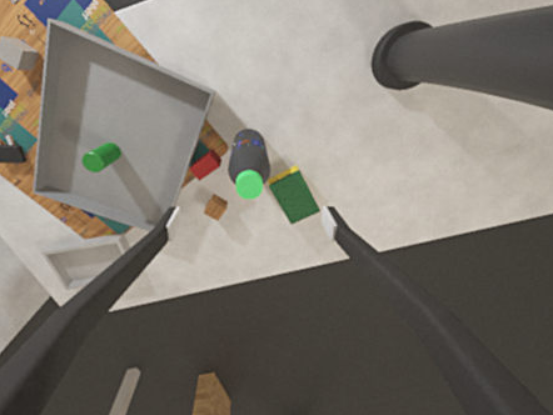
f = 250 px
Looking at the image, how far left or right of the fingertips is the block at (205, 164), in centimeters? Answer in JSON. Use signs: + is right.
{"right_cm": -7.4}
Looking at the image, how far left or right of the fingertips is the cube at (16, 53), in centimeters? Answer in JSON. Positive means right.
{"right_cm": -32.6}
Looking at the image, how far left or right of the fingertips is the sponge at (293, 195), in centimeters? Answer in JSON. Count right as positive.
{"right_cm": 7.5}
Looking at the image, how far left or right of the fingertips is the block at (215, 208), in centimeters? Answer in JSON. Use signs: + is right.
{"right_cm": -6.3}
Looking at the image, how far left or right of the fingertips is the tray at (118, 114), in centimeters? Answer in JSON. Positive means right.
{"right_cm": -21.7}
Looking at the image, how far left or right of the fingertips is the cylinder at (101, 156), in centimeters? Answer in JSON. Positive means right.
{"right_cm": -22.6}
